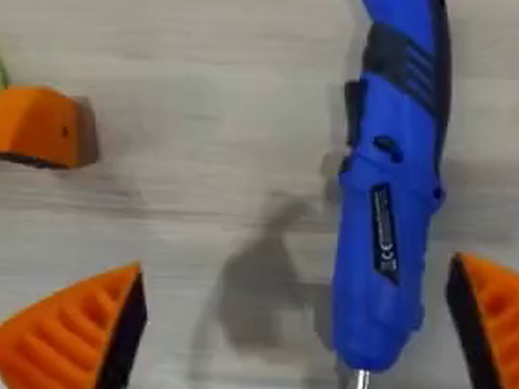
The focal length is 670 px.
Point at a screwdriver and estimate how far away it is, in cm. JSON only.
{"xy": [391, 180], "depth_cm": 33.8}
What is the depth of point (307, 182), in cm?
38.2
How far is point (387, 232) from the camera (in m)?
0.34
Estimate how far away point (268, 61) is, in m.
0.38
